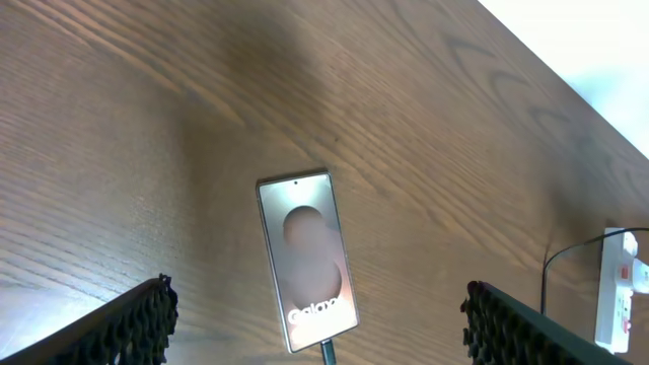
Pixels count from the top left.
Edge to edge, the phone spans 78 mm.
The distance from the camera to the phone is 323 mm.
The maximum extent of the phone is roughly 163 mm.
